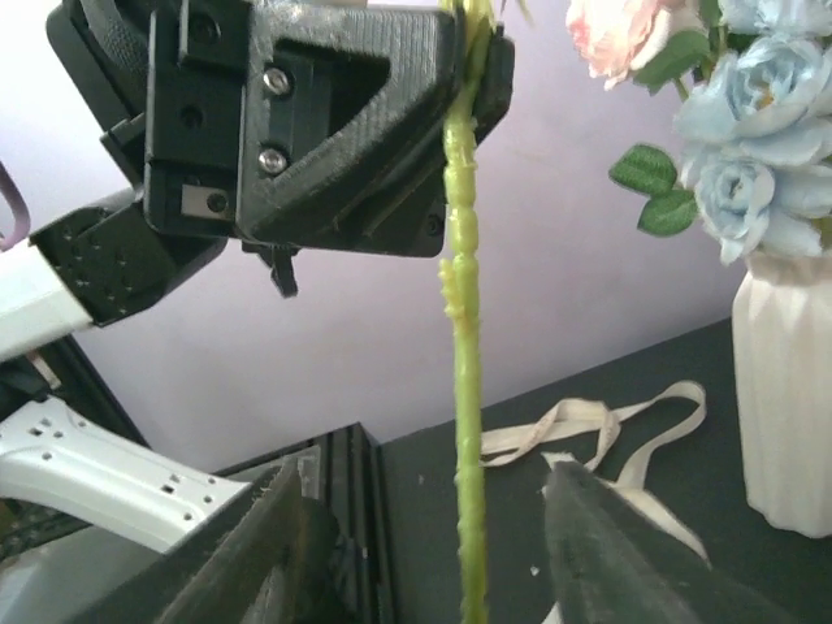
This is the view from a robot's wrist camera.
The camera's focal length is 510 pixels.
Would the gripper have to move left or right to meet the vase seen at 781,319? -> Pretty sure it's right.
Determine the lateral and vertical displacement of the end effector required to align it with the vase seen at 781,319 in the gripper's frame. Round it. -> You'd move 23 centimetres right and 7 centimetres down.
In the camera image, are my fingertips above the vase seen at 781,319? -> No.
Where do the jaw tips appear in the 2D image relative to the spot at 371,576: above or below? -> In the 2D image, the jaw tips are above the spot at 371,576.
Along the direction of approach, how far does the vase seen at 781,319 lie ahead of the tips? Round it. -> It's 22 centimetres.
